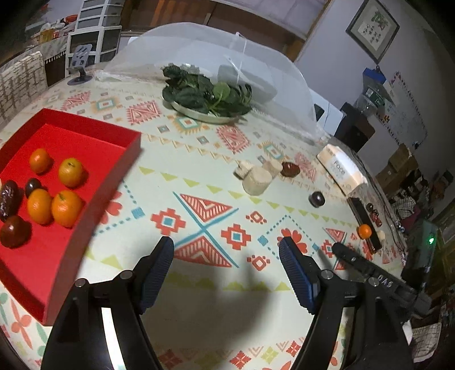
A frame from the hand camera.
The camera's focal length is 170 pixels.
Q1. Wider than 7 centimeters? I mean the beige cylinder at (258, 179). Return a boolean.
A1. false

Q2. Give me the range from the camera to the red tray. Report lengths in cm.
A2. 19.5 centimeters

